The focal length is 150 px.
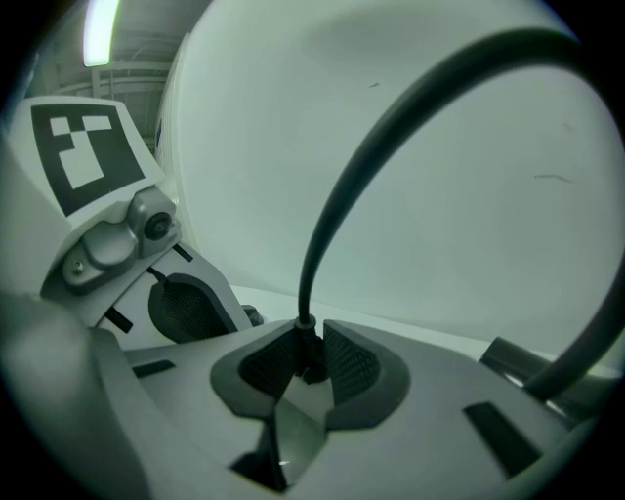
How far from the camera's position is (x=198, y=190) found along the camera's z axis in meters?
0.295

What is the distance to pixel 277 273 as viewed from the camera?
235 mm

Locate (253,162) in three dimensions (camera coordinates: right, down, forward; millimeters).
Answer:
(-81, -110, 173)

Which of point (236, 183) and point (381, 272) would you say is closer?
point (381, 272)

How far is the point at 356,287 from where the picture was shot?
0.541 ft

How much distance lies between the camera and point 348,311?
0.187 m

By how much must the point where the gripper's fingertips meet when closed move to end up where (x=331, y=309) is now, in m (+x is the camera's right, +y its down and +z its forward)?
(0.032, 0.037, 0.093)

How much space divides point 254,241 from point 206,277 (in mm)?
148

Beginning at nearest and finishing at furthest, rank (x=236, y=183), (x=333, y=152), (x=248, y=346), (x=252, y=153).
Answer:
(x=248, y=346), (x=333, y=152), (x=252, y=153), (x=236, y=183)

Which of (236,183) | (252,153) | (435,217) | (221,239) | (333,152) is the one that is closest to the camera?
(435,217)

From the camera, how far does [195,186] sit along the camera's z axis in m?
0.298

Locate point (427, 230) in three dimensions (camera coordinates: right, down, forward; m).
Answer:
(0.093, -0.012, 0.104)

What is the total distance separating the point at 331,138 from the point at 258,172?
10.7cm

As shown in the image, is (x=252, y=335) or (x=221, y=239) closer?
(x=252, y=335)

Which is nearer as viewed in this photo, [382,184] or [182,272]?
[182,272]

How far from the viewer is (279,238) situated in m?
0.200

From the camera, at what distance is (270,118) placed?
13.5cm

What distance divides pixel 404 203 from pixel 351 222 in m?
0.051

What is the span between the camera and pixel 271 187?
0.173 metres

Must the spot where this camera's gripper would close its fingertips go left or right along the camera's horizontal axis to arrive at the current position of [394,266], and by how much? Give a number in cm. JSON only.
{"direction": "right", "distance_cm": 8.4}

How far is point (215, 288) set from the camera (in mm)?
94

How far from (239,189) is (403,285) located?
0.253 m

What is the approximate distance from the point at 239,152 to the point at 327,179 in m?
0.147

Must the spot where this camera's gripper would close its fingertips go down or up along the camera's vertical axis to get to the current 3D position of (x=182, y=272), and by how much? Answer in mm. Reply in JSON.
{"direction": "up", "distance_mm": 36}

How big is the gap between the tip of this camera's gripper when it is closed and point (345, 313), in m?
0.102

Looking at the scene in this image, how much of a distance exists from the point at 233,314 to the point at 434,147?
19.2 cm

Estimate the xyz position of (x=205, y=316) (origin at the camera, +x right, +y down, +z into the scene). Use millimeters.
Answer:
(-78, 51, 86)
